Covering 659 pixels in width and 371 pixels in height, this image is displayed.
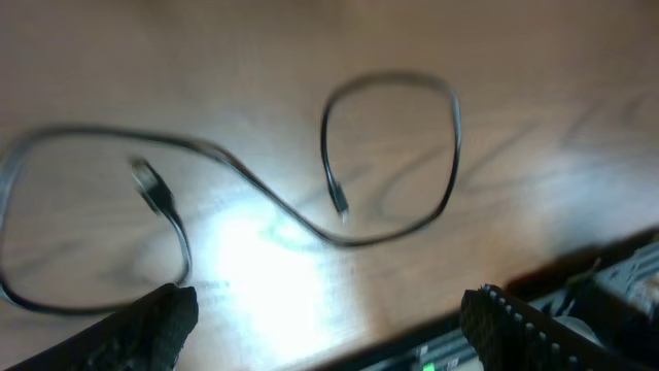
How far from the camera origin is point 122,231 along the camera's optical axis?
9.30 inches

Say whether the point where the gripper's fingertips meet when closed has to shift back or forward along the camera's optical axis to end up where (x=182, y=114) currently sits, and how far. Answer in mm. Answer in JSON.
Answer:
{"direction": "forward", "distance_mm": 132}

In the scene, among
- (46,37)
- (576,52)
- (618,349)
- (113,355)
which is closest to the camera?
(113,355)

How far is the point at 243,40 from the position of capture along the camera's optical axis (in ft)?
0.739

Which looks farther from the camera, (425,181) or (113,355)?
(425,181)

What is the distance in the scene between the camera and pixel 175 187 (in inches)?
9.42

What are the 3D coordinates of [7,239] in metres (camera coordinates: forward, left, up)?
(0.214, 0.210, -0.035)

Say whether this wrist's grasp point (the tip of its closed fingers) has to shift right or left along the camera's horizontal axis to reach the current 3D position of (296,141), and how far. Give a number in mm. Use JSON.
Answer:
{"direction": "left", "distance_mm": 27}

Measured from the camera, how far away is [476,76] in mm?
296

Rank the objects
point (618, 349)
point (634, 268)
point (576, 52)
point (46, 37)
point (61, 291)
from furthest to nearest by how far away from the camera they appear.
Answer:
point (634, 268), point (618, 349), point (576, 52), point (61, 291), point (46, 37)

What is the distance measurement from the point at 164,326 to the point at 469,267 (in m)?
0.347

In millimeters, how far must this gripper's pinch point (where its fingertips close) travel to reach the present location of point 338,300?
238

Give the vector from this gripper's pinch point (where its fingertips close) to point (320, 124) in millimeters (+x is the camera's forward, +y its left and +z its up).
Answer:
(166, 8, 82)

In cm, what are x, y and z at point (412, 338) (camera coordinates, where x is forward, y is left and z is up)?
(36.2, -8.7, -16.6)

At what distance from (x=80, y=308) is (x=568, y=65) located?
0.476 meters

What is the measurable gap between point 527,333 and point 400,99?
0.230m

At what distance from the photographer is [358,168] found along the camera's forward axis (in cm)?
28.5

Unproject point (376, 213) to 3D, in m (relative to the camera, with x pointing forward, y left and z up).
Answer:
(0.305, -0.040, -0.025)

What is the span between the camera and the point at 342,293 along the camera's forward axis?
1.047ft

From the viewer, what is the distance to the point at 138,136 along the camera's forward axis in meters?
0.222

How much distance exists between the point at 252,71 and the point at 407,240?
0.207m

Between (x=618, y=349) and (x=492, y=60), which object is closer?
(x=492, y=60)

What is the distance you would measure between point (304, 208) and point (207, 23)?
0.496ft

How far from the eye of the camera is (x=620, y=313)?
36.3cm

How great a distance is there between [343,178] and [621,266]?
40.8 centimetres

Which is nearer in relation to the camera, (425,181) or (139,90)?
(139,90)

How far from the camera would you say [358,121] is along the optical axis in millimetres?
271
